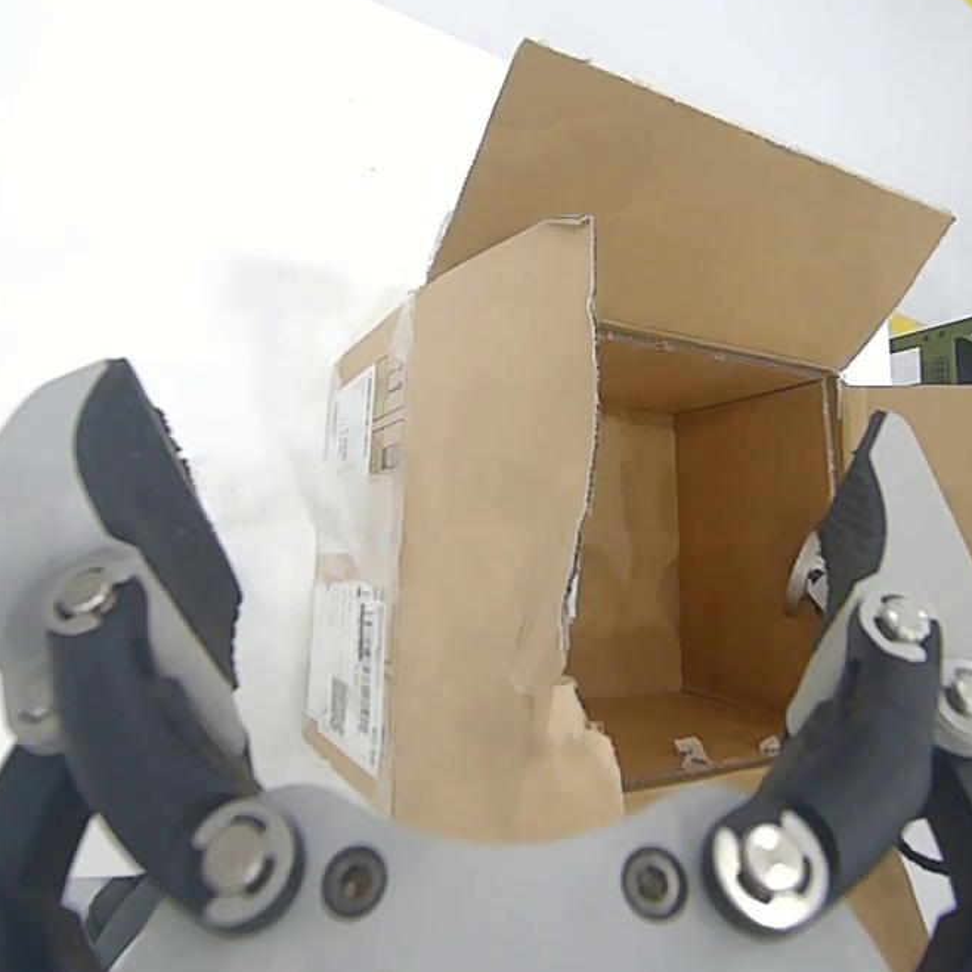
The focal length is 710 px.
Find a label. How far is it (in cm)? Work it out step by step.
Position in the image: (350, 613)
Edge pixels: (346, 753), (348, 580)
Size in the image = √((348 - 346)² + (753 - 580)²) = 173 px
Real size ≈ 8.5 cm
Depth = focal length · real size / size in the image = 710 · 8.5 / 173 = 34.9 cm
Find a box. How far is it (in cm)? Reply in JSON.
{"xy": [587, 457], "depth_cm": 22.3}
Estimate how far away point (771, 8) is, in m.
1.852
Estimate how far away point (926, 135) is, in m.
2.111
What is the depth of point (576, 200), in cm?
32.7
